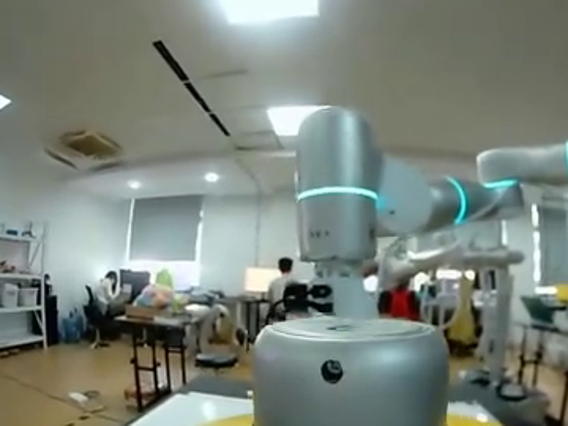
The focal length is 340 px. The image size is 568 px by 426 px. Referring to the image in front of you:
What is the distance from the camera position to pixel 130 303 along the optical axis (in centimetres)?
491.4

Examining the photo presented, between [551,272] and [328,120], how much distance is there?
5.332 m

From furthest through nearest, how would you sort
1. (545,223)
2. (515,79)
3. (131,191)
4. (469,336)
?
(131,191), (545,223), (469,336), (515,79)

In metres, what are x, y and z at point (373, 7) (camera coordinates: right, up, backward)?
(0.466, 1.329, -1.777)

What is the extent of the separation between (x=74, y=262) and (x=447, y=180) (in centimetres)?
558.8

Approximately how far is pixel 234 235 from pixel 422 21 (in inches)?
161.10

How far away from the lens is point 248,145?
4111 millimetres

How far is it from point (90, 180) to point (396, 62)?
4.584 meters

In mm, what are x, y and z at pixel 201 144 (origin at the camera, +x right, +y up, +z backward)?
(-1051, 872, -4058)

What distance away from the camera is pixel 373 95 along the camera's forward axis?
2.812 meters

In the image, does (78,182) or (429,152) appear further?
(78,182)

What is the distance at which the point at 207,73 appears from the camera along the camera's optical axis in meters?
2.615

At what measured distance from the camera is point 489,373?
175.2cm

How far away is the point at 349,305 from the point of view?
0.351 m

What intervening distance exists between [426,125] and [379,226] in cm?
317.2

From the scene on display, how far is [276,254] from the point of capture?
510.2cm

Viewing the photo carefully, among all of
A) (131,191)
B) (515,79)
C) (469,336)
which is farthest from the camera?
(131,191)

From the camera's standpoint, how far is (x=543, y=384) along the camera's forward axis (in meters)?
2.124

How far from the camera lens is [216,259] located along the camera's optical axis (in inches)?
202.23

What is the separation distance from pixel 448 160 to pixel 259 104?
236.5 centimetres

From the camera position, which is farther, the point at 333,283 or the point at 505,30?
the point at 505,30

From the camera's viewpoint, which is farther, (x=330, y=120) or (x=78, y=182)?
(x=78, y=182)

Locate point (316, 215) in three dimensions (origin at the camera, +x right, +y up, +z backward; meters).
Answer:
(0.037, -0.003, -0.383)
